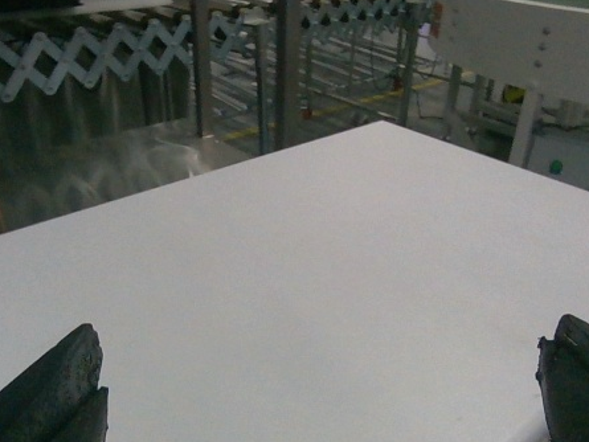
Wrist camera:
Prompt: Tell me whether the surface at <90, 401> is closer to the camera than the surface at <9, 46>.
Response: Yep.

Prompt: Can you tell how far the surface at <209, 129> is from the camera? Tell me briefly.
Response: Close to 153.2 cm.

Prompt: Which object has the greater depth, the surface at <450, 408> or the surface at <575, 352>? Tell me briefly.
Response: That's the surface at <450, 408>.

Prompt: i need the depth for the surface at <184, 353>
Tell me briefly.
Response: 42.1 cm from the camera.

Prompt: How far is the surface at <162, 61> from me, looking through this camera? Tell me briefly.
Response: Its depth is about 160.1 cm.

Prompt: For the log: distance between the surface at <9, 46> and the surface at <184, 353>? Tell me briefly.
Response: Approximately 123.4 cm.

